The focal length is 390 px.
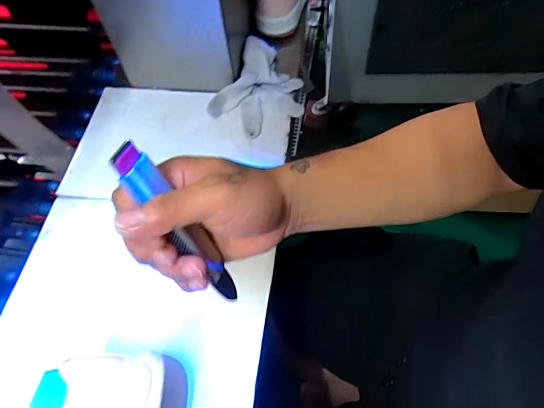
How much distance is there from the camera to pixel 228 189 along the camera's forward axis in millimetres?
236

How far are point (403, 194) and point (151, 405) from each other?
0.28 meters

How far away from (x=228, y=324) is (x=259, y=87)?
34.3 cm

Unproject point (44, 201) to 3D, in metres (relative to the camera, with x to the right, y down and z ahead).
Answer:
(-0.328, -0.004, 0.555)

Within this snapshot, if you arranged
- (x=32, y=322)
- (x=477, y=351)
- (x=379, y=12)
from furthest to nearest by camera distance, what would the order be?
(x=379, y=12) > (x=32, y=322) > (x=477, y=351)

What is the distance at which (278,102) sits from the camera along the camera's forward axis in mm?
568

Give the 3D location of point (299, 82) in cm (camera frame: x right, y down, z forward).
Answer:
(4.3, -18.7, 59.1)

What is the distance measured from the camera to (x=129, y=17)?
50.3 cm

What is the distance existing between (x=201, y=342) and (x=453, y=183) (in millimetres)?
295

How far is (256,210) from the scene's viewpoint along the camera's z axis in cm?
25.1

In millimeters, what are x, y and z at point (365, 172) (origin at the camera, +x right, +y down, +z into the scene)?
(79, -27, 326)

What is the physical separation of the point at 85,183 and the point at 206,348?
27.8 cm

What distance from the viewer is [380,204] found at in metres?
0.34

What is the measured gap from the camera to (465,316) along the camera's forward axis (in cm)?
42.2

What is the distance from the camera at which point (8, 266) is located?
1.674ft

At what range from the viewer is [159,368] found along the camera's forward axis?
339 mm

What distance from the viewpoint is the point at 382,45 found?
1175 mm

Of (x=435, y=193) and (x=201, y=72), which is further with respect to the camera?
(x=201, y=72)

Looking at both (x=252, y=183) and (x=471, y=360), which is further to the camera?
(x=471, y=360)

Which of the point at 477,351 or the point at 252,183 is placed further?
the point at 477,351

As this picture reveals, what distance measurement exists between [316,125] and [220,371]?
3.861ft

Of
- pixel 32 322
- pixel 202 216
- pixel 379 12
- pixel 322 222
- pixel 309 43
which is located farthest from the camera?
pixel 309 43

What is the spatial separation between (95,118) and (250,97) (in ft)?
0.75
